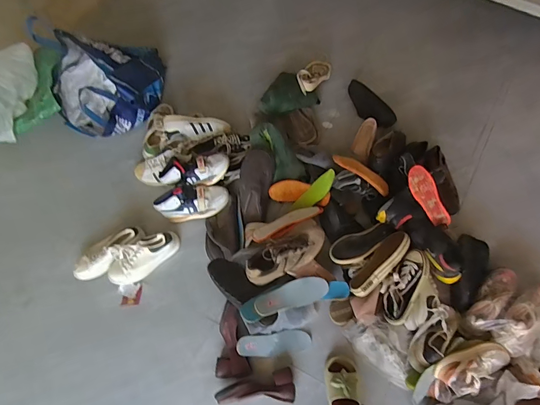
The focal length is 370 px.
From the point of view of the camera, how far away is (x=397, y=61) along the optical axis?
147.6 cm

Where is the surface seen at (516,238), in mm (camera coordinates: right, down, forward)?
(896, 131, 1248)

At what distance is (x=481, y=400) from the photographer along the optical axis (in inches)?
36.88

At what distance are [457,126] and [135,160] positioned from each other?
1.25 meters

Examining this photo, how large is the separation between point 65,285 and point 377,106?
1244 millimetres

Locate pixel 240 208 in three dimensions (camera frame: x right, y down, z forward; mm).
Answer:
(-98, 23, 1278)

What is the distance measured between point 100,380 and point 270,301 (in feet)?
1.94

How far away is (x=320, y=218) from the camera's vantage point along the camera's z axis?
4.132 feet

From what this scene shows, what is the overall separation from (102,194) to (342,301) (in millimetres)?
945

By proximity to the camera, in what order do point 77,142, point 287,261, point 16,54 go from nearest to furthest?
1. point 287,261
2. point 16,54
3. point 77,142

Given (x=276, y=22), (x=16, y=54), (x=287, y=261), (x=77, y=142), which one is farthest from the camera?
(x=276, y=22)

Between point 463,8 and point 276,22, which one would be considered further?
point 276,22

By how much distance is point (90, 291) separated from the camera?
48.62 inches

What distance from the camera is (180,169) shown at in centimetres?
122.8

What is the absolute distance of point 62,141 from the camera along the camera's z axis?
4.515ft

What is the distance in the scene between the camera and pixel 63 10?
62.69 inches

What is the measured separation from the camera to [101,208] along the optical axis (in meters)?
1.39

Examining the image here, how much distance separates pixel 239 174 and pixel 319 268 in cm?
44.1

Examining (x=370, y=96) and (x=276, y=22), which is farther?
(x=276, y=22)

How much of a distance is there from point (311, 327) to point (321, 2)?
4.111 ft

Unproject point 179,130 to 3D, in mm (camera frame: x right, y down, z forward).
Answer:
(-315, -252, 1336)

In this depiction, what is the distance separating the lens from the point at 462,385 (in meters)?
0.92

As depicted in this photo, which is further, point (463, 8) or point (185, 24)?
point (185, 24)
